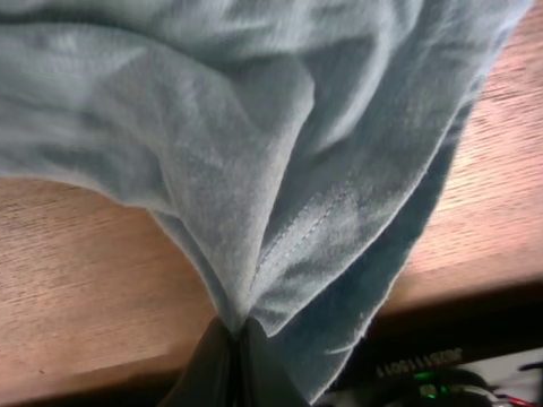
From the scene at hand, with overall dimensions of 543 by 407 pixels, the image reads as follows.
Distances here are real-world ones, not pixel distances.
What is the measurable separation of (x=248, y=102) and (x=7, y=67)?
78 mm

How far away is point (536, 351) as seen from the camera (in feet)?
0.63

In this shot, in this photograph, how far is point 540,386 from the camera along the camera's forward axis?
20.8cm

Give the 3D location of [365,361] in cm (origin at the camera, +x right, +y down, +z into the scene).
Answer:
(5.2, 8.8, 21.0)

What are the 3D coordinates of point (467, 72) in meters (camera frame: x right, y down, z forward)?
(0.068, -0.046, 0.135)

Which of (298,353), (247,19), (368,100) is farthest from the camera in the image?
(298,353)

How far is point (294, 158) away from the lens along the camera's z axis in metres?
0.14

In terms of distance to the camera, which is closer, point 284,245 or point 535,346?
point 284,245

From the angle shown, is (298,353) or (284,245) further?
(298,353)

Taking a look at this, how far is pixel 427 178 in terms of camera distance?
0.16 m

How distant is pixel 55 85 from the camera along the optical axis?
0.369ft

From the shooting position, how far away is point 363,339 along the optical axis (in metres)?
0.22

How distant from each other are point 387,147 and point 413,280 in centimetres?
8.6

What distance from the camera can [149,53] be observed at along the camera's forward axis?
0.11 metres

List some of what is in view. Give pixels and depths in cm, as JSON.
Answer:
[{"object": "cloth", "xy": [213, 147], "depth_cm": 12.9}]

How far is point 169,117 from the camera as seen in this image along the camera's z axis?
4.78 inches

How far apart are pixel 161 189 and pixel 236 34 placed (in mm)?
61

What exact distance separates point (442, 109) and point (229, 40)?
0.264 ft
